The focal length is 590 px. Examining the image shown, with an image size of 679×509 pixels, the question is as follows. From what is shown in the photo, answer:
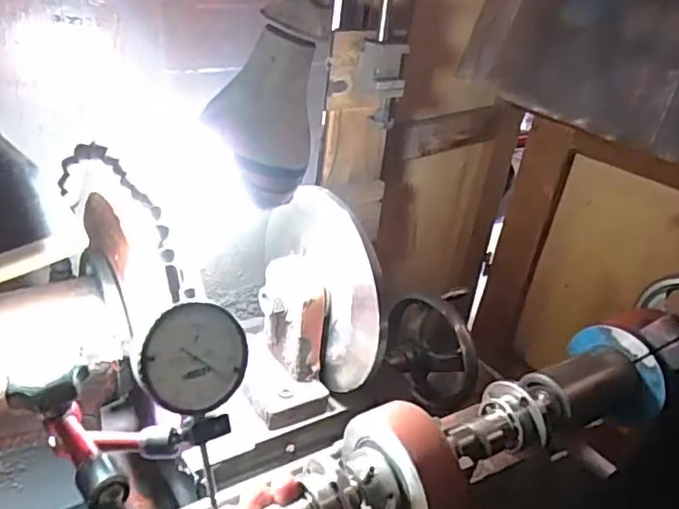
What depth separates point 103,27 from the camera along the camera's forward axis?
0.58 m

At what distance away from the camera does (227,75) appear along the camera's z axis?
2.225ft

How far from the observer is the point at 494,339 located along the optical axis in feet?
5.58

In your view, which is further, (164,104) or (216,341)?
(164,104)

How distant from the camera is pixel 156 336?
277mm

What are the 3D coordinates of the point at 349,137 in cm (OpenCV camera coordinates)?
(1.4, -16.9, 85.3)

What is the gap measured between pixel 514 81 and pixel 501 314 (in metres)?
0.71

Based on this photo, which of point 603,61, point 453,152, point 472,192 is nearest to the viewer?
point 603,61

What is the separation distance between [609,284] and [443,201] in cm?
43.3

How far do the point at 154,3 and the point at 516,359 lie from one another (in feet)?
4.66

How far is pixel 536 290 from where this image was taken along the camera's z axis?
1.53m

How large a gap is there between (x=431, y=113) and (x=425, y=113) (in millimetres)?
16

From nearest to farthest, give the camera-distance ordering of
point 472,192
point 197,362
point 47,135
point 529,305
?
point 197,362 → point 47,135 → point 472,192 → point 529,305

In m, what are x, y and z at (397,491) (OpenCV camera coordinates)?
(0.033, 0.138, 0.347)

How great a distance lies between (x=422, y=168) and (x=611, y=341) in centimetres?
80.2

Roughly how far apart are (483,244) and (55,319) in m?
1.30

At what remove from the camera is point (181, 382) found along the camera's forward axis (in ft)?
0.93

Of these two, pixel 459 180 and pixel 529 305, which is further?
pixel 529 305

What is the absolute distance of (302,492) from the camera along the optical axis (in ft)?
1.11

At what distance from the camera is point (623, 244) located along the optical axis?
4.519 ft

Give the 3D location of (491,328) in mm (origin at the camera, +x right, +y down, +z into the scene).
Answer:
(420, 206, 1685)

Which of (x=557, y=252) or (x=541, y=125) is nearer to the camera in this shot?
(x=541, y=125)

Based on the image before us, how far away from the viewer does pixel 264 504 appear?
0.33 meters
